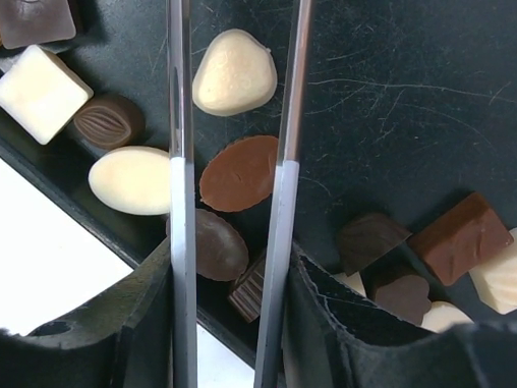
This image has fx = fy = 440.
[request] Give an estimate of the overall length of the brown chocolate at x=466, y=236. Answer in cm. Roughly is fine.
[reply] 3
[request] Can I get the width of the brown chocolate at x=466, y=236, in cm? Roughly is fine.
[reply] 2
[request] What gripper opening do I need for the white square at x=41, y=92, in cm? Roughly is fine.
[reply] 3
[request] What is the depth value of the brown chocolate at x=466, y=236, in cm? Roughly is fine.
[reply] 17
